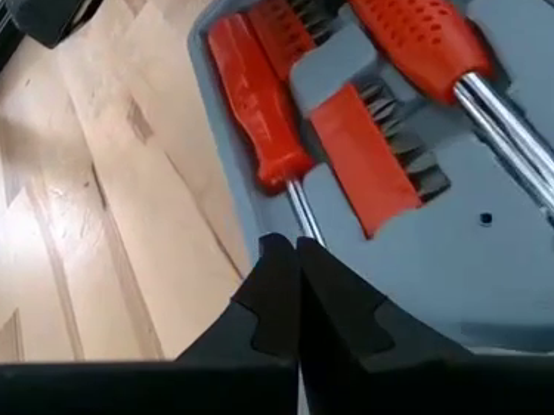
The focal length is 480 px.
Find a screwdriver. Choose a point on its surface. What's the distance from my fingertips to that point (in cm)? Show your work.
Where the fingertips would meet: pixel (300, 262), depth ~ 10.9 cm
Screwdriver: pixel (253, 90), depth ~ 19.4 cm
Forward = object depth - fingertip depth = 19.4 - 10.9 = 8.5 cm
Right of the fingertips ~ -1.1 cm
Down from the fingertips ~ -5.4 cm
Distance = sqrt(forward**2 + right**2 + down**2) = sqrt(8.5**2 + (-1.1)**2 + (-5.4)**2) = 10.1 cm
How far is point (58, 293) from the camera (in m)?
0.26
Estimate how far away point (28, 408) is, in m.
0.04
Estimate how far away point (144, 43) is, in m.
0.31
